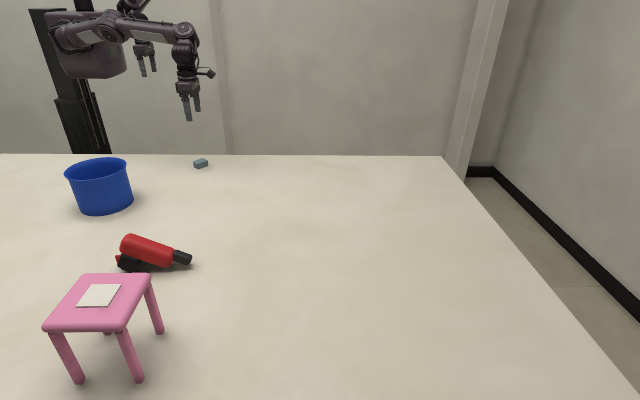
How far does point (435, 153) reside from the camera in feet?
10.127

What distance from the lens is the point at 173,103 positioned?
9.176ft

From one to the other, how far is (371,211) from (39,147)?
10.173 ft

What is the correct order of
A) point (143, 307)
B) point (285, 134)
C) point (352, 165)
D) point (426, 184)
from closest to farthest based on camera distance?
point (143, 307), point (426, 184), point (352, 165), point (285, 134)

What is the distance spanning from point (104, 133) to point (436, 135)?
2422mm

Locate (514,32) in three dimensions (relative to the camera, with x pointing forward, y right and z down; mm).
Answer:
(2619, 1439, -1239)

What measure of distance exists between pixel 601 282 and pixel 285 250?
197.5cm

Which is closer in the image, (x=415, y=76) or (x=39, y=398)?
(x=39, y=398)

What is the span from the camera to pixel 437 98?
284.6cm

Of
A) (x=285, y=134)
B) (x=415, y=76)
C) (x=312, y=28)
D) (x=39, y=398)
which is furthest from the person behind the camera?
(x=285, y=134)

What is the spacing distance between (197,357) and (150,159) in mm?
1054

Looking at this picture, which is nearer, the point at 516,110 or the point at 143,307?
the point at 143,307

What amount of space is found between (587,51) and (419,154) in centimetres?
131.4

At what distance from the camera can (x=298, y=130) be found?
294.2cm

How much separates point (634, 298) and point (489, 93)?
172.9 centimetres

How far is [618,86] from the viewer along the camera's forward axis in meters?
1.888

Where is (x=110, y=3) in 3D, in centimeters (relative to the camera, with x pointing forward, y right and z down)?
(244.1, -144.5, -135.5)

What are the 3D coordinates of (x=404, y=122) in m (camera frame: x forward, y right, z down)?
(2.937, 0.701, -0.643)

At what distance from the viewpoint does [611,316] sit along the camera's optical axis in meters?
1.790

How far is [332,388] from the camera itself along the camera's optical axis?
0.643 m

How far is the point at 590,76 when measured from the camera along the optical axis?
6.803 ft

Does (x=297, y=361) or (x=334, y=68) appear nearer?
(x=297, y=361)

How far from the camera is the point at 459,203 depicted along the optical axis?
1.230 m
